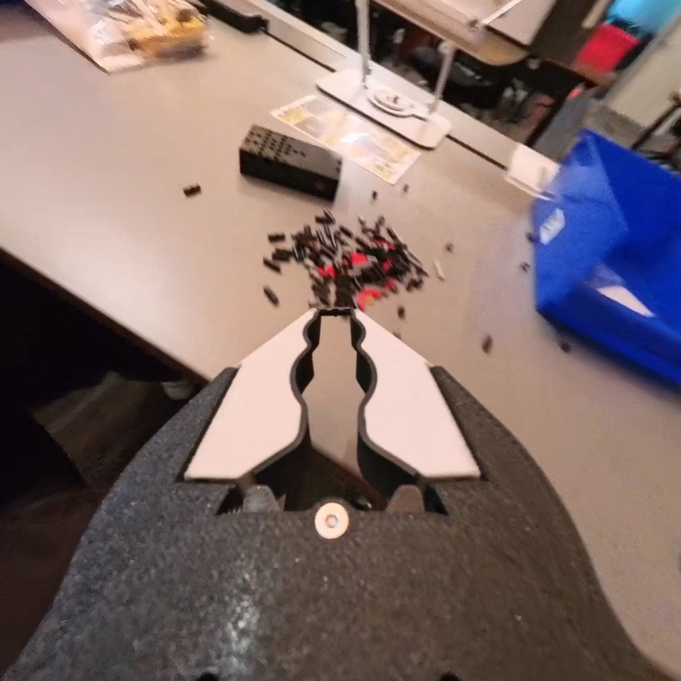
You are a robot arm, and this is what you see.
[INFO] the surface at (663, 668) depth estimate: 171 mm
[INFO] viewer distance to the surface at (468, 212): 388 mm
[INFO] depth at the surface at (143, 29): 351 mm
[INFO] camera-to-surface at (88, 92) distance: 297 mm
